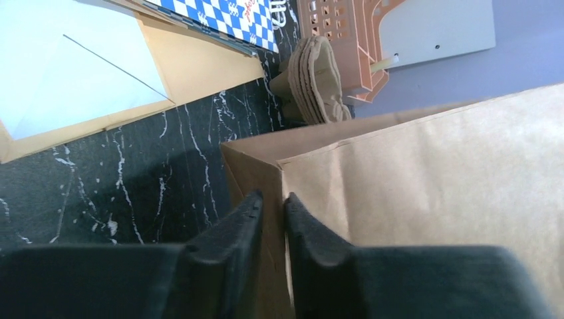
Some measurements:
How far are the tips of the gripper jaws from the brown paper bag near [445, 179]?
Close to 0.126 m.
